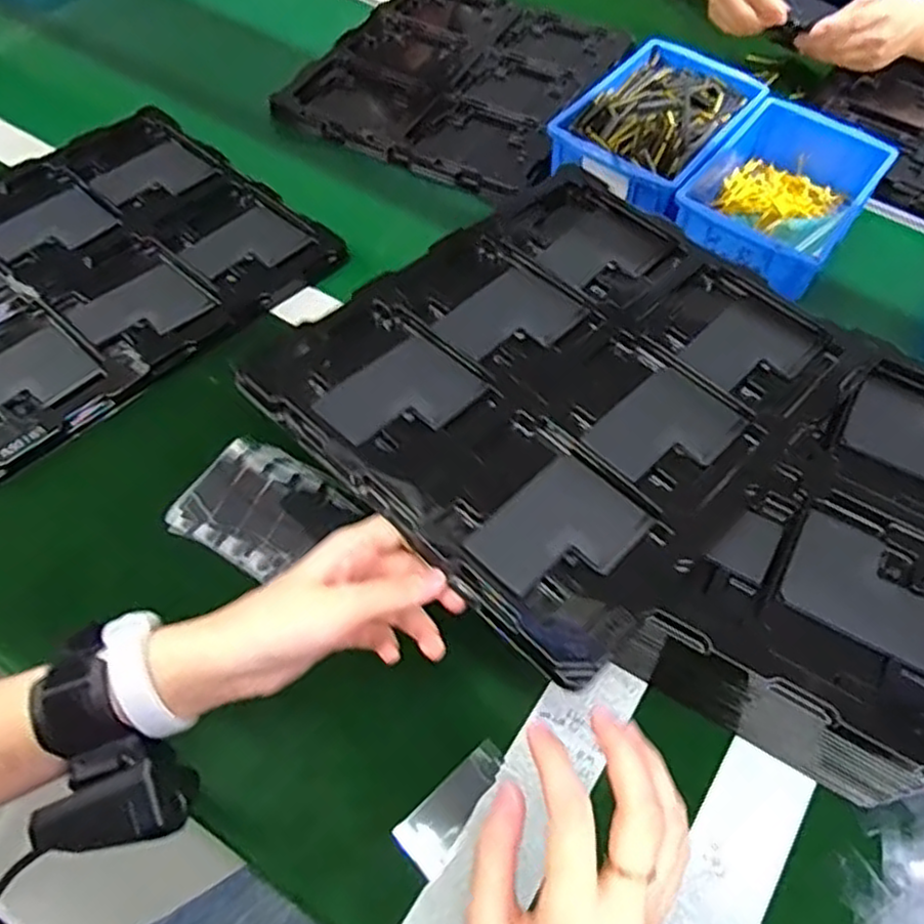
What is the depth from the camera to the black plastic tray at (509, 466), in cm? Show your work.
Opposite edges: (259, 351), (598, 668)
Physical span across the view ≈ 30.3 cm
Span in pixels = sqrt((598 - 259)^2 + (668 - 351)^2) = 464 px
Focal length ≈ 730 px
Depth = focal length * physical span / span in pixels = 730 * 30.3 / 464 = 47.7 cm
